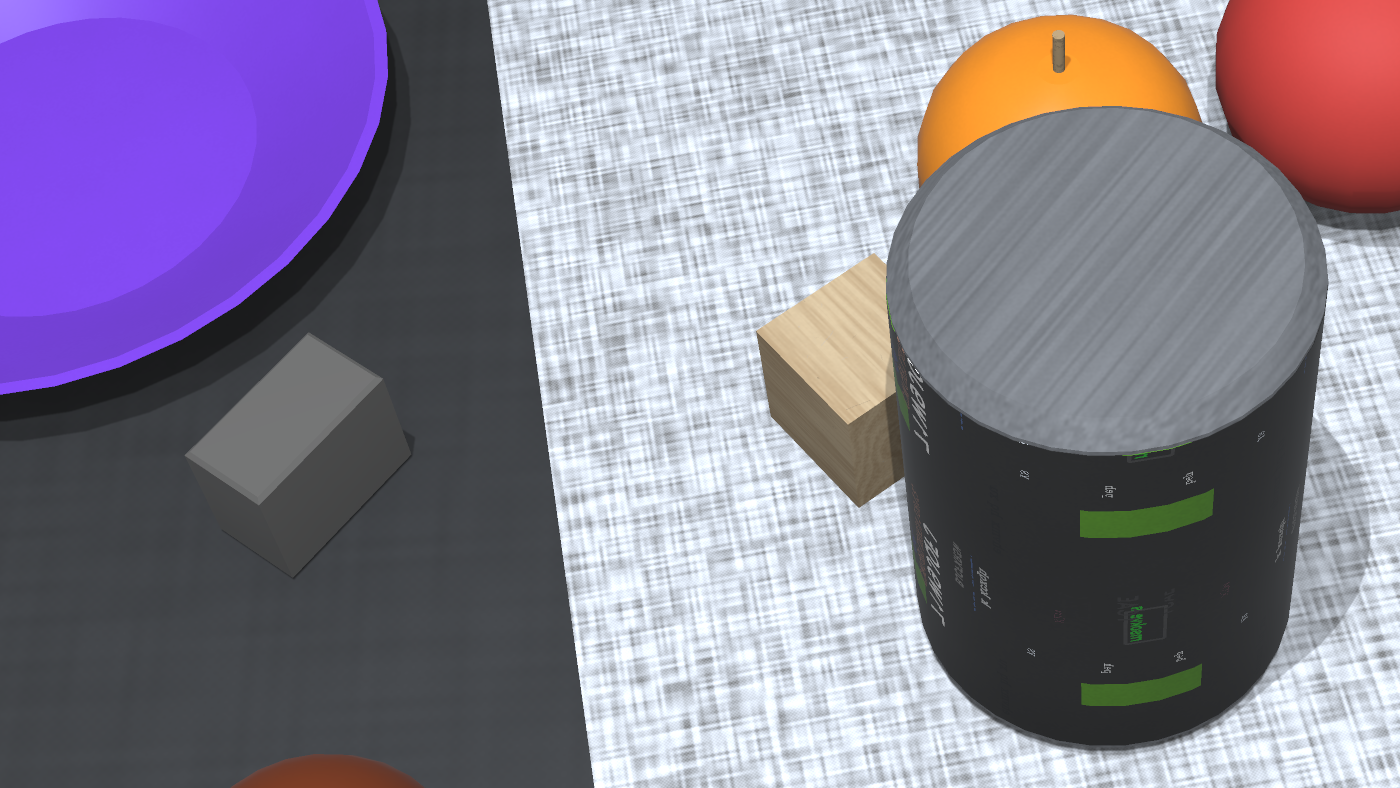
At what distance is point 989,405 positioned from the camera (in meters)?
0.434

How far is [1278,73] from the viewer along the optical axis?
547 millimetres

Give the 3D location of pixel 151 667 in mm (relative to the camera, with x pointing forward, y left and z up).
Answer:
(553, 114, -57)

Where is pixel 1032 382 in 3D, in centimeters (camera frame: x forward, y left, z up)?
(43.3, -5.4, 0.2)

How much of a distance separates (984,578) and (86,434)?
221 mm

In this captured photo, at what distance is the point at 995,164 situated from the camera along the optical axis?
46.1 cm

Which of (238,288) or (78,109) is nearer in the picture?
(238,288)

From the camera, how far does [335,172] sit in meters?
0.598

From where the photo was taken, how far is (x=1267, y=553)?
475 millimetres

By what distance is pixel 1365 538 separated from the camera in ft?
1.756

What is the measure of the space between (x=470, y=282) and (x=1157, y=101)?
0.161m

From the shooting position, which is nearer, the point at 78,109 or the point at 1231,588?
the point at 1231,588

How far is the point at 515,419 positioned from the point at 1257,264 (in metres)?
0.193

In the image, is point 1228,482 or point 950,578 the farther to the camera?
point 950,578

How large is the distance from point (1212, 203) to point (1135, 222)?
1.3cm

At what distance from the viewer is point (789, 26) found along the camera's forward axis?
0.635 metres

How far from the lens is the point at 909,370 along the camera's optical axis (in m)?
0.447
